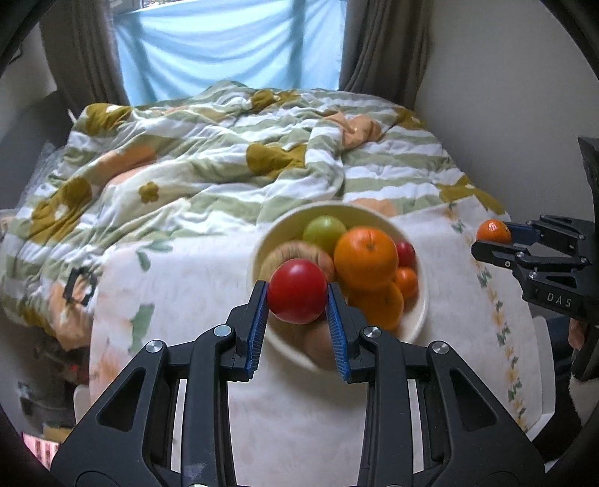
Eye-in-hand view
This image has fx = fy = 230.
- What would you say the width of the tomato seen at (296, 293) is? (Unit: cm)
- Roughly 2.9cm
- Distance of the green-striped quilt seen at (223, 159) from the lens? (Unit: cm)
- Roughly 60.8cm
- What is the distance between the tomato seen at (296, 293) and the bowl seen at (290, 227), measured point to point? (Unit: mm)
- Roughly 177mm
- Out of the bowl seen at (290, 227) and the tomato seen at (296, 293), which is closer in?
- The tomato
